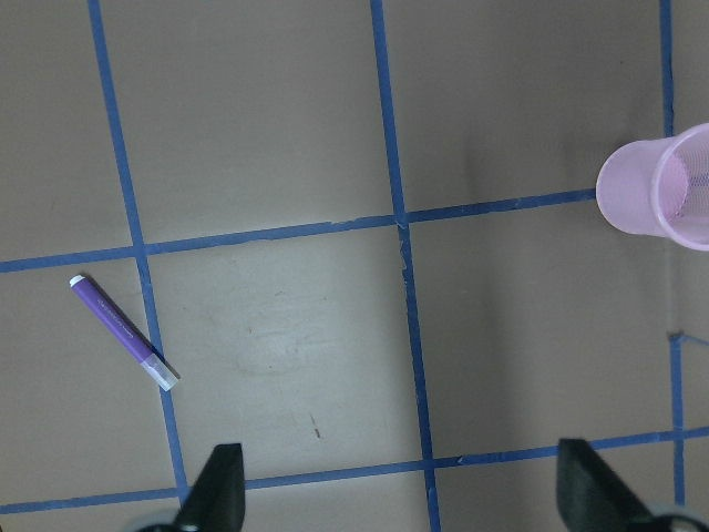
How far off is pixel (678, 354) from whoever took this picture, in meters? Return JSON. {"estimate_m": 0.479}
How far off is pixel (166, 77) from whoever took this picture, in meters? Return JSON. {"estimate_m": 0.448}
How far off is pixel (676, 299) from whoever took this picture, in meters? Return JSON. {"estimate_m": 0.471}
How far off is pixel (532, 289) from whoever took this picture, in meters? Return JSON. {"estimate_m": 0.472}
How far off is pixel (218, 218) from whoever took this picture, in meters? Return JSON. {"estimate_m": 0.465}
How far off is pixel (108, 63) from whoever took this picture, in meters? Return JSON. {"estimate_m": 0.446}
